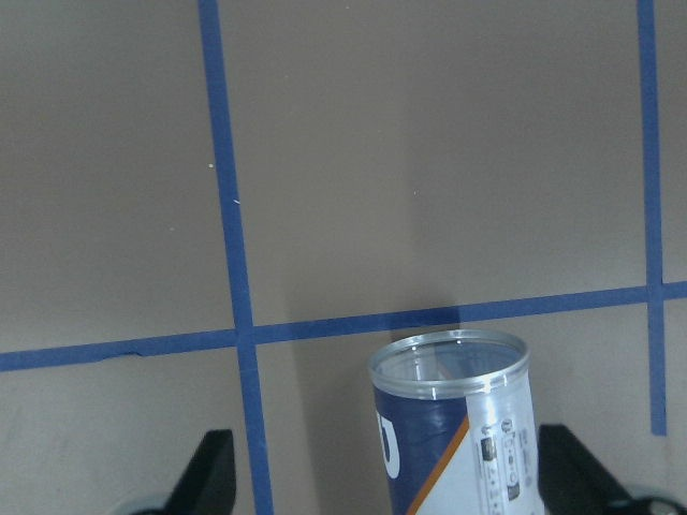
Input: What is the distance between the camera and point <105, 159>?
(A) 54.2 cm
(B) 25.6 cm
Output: B
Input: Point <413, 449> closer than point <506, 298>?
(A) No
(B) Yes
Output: B
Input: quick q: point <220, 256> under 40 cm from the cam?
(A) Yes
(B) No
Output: A
